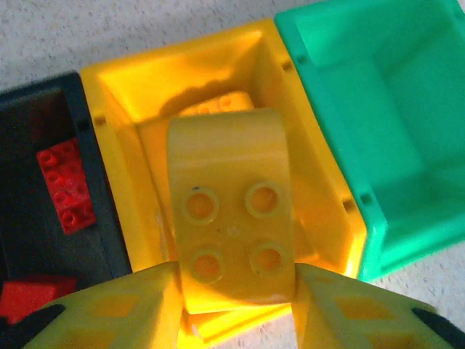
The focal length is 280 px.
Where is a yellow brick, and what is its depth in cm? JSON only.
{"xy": [232, 196], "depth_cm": 7.7}
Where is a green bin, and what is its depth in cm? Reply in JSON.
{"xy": [327, 43], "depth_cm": 21.1}
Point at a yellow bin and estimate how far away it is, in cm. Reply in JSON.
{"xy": [120, 80], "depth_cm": 16.9}
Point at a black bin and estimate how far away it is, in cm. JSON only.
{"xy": [18, 138], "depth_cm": 18.9}
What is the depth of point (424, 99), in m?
0.22
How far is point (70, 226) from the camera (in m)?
0.20
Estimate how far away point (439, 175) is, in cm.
22.6
